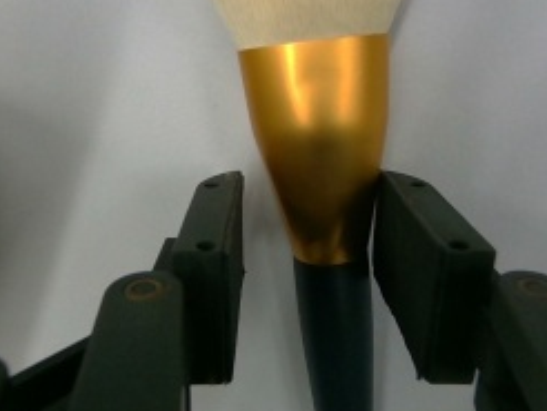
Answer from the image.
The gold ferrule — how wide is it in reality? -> 22 mm.
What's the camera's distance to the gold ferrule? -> 82 mm.
